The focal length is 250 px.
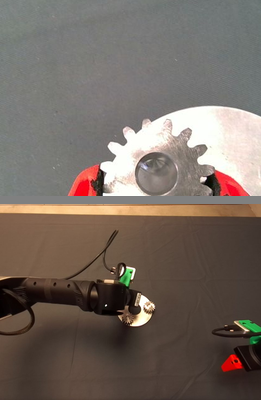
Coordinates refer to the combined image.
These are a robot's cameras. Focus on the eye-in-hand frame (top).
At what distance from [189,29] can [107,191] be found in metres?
0.12

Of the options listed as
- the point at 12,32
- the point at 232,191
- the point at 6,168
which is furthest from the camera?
the point at 12,32

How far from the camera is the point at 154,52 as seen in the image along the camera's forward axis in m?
0.16

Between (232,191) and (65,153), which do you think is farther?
(65,153)

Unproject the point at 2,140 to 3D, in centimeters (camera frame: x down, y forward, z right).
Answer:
(2.6, 14.6, -7.7)

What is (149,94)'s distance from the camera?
0.15m

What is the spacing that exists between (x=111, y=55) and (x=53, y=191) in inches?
3.56

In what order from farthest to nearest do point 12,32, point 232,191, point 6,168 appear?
point 12,32 → point 6,168 → point 232,191

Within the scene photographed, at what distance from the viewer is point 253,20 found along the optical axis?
16.7 cm

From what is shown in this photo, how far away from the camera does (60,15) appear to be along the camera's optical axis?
16.5 centimetres

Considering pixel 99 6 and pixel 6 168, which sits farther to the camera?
pixel 99 6

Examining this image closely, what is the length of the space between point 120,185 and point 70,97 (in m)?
0.08

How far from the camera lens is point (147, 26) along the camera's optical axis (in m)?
0.17

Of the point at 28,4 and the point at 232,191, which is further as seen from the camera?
the point at 28,4

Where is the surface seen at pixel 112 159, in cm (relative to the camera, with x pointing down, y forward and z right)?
(3.6, 14.4, -1.1)

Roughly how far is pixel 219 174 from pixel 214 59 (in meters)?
0.10

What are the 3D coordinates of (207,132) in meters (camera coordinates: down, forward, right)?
(0.020, 0.142, 0.045)

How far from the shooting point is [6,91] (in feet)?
0.50

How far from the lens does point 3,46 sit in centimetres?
16.0

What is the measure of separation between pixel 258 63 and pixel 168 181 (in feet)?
0.38

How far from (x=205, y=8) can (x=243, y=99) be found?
0.07m

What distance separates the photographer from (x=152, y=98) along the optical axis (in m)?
0.15

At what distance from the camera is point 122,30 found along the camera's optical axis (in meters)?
0.16
